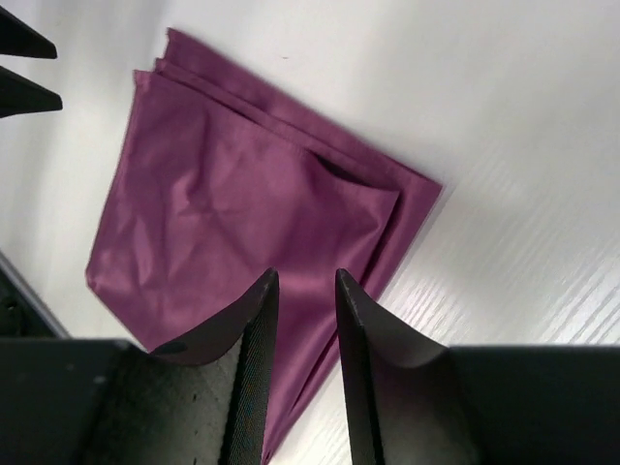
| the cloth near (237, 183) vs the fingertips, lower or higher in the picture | higher |
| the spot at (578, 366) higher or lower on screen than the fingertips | lower |
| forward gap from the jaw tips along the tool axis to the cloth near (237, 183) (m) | 0.12 |
